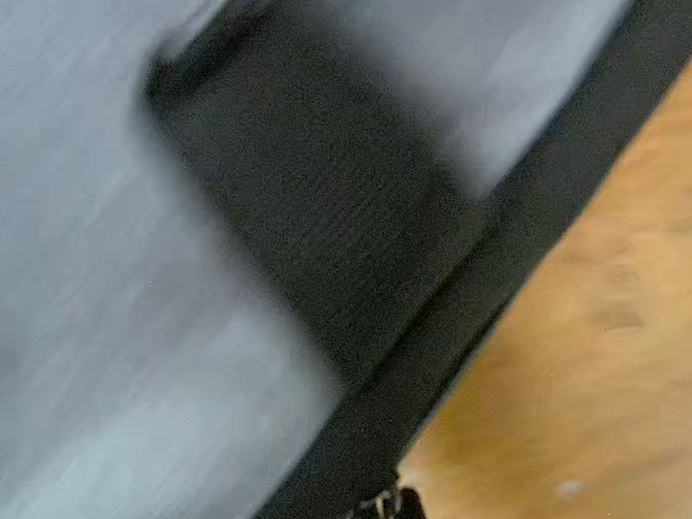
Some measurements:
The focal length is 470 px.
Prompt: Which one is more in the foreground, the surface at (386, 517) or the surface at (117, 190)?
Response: The surface at (386, 517)

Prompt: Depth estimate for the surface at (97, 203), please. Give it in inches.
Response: About 4.5 in

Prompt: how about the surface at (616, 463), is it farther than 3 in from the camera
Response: Yes

